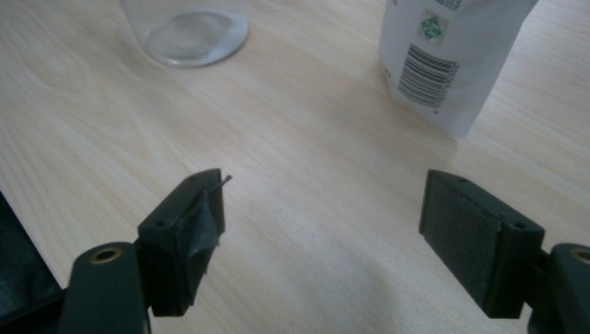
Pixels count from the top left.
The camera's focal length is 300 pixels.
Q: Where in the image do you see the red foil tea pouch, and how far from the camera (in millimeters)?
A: I don't see the red foil tea pouch anywhere in the frame.
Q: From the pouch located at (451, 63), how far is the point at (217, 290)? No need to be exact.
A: Looks like 143 mm.
